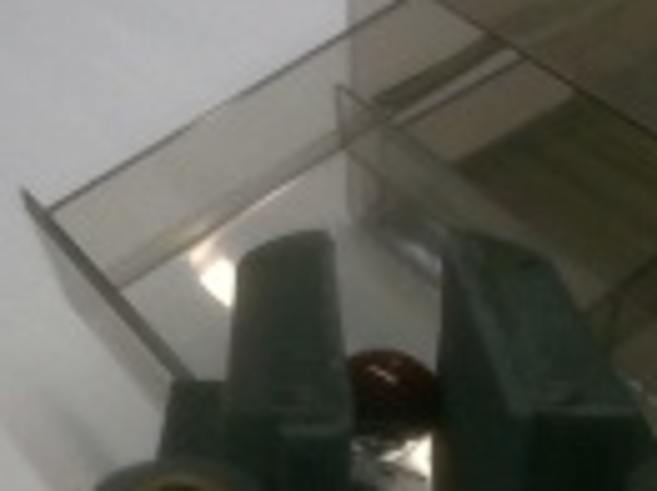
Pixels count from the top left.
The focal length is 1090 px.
**Estimate depth: the spot at pixel [604, 182]. (in cm)**
19.2 centimetres

**Tell me the distance from the viewpoint to the spot at pixel [549, 433]. (in cm)**
7.2 centimetres

**Depth of the spot at pixel [97, 478] from the viewer? (in cm)**
21.8 centimetres

**depth from camera for the spot at pixel [569, 463]
(in cm)**
7.2 centimetres

**Which lies at the greater depth: the spot at pixel [12, 242] or the spot at pixel [268, 112]?**
The spot at pixel [12, 242]

